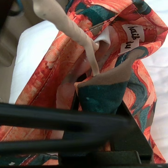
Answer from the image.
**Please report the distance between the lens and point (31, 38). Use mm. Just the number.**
642

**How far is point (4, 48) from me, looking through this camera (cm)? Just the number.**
145.5

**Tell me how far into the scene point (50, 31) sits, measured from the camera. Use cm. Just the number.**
61.2

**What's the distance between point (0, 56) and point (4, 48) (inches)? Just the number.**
4.0

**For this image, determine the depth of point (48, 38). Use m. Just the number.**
0.596

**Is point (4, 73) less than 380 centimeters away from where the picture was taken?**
Yes.

